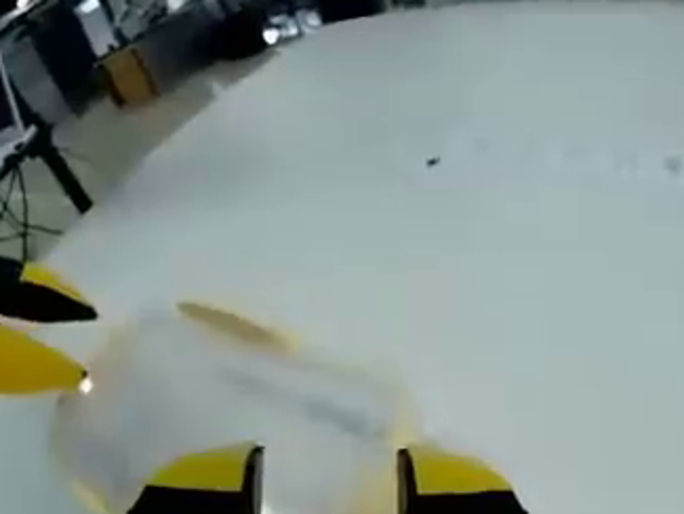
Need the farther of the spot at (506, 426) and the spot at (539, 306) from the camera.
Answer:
The spot at (539, 306).
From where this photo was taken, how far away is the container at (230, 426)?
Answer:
Around 24.8 centimeters.
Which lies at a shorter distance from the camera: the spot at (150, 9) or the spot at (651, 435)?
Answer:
The spot at (651, 435).
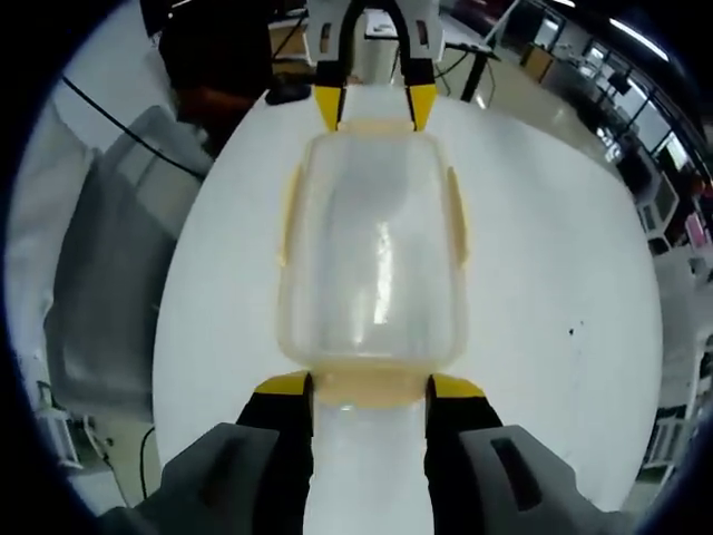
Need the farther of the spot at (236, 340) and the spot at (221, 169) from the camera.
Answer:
The spot at (221, 169).
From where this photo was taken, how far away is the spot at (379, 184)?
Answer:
Around 20.1 centimeters.
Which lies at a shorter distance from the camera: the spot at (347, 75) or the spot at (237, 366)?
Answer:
The spot at (347, 75).
